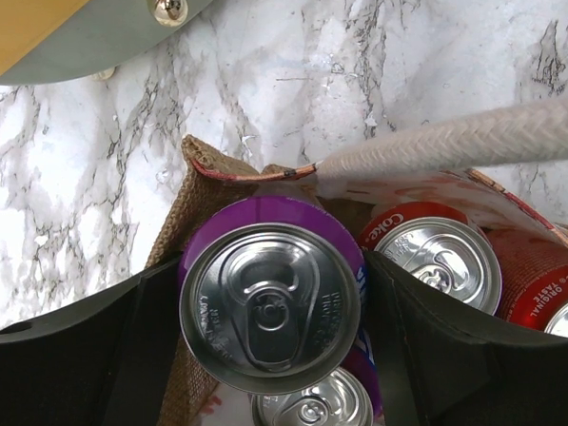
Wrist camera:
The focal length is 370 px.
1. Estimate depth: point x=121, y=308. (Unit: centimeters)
9.3
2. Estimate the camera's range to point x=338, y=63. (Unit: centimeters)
26.0
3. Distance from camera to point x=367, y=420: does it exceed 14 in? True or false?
false
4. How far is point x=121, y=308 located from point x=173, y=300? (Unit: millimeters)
38
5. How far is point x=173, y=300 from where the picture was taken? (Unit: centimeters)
13.1
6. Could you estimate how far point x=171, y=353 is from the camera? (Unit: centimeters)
12.9
